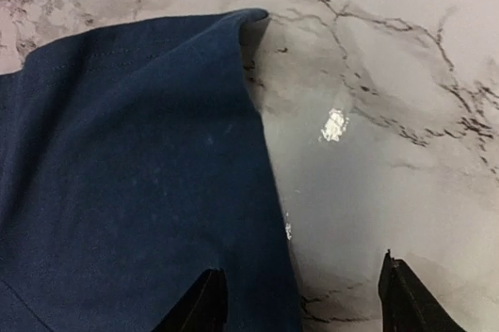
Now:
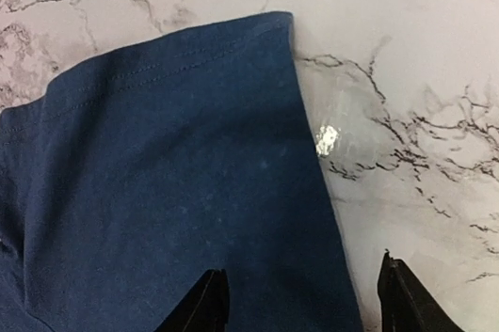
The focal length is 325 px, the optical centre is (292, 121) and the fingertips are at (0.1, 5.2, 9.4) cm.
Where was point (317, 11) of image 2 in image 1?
out of view
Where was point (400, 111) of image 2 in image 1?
[467, 80]
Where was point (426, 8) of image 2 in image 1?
out of view
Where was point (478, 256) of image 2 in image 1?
out of view
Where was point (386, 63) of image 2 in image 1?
[453, 32]
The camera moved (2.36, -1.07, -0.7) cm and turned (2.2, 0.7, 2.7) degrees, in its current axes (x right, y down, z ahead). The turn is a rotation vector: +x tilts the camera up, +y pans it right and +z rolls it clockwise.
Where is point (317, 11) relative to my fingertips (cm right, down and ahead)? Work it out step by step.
Match in image 1: out of view, so can't triangulate
Depth by eye ~ 13.0 cm
Right of the camera ~ 1.0 cm
Down from the camera ~ -4.6 cm
Offset = (right, down, depth) - fingertips = (1.0, -4.6, 13.0) - (0.1, 5.2, 9.4) = (0.9, -9.8, 3.6) cm
Between the fingers? no
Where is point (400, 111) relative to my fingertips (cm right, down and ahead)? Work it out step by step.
Match in image 1: (467, 80)
Lens distortion: too large to triangulate
Depth by eye ~ 12.0 cm
Right of the camera = (x - centre x) * depth / focal length = (400 - 292) * 12.0 / 325 = 4.0 cm
Down from the camera = (y - centre y) * depth / focal length = (111 - 121) * 12.0 / 325 = -0.4 cm
Offset = (right, down, depth) - fingertips = (4.0, -0.4, 12.0) - (0.1, 5.2, 9.4) = (3.9, -5.6, 2.6) cm
Between the fingers? no
